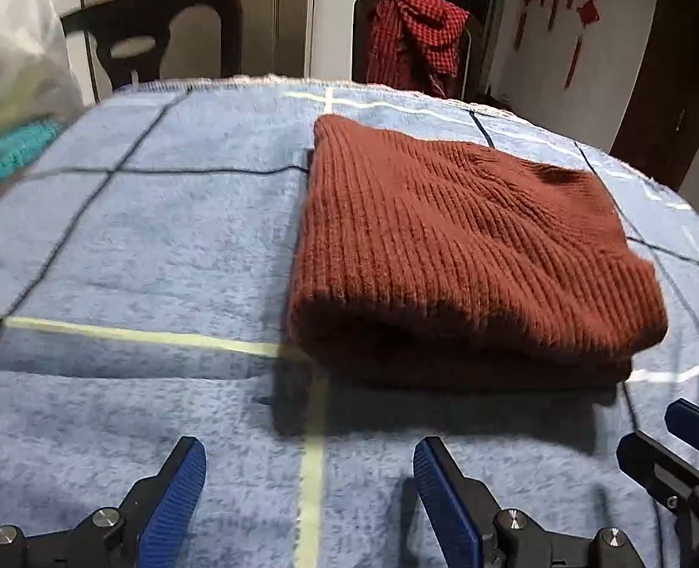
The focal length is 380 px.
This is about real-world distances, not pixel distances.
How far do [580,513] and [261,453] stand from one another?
0.421 feet

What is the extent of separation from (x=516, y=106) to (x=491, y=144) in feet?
9.173

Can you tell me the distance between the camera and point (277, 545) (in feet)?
0.305

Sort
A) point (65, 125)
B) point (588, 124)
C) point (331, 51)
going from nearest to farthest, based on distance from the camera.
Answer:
point (65, 125) < point (331, 51) < point (588, 124)

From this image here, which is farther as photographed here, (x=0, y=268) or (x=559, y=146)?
(x=559, y=146)

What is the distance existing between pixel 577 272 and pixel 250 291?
5.70 inches

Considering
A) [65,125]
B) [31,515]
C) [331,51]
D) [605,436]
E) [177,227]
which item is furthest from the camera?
[331,51]

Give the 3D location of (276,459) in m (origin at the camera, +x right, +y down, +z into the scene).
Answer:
(-0.024, 0.058, 0.113)

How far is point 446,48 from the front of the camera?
0.877m

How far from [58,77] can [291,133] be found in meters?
0.409

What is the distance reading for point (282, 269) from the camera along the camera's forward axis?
178mm

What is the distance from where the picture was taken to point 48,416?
0.335ft

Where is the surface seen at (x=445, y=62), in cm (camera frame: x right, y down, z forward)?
(27.8, -62.4, 89.6)

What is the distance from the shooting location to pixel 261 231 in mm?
198

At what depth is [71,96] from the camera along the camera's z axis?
0.388 metres

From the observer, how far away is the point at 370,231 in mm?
130

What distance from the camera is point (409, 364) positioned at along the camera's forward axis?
0.130 m

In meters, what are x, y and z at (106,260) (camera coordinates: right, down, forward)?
(-0.124, -0.017, 0.165)

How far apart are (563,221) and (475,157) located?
0.081m

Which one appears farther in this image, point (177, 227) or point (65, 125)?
point (65, 125)

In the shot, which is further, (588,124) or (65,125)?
(588,124)

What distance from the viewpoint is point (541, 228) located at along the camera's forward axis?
0.163 meters

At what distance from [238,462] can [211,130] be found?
272 millimetres
